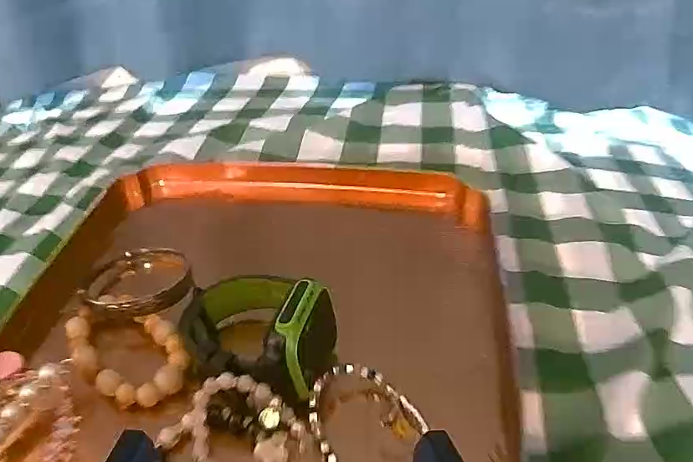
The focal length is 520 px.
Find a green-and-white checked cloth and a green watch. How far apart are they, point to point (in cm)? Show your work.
Green-and-white checked cloth: at (643, 329), depth: about 20.5 cm
Green watch: at (303, 332), depth: about 19.3 cm
Gap across the image: about 16.6 cm
Depth gap = 20.5 - 19.3 = 1.2 cm
Distance = sqrt(gap across the image^2 + depth gap^2) = sqrt(16.6^2 + 1.2^2) = 16.6 cm
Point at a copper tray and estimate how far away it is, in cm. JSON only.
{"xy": [401, 249], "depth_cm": 28.4}
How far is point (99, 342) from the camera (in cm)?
24.6
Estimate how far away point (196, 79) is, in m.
0.515
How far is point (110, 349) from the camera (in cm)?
24.2
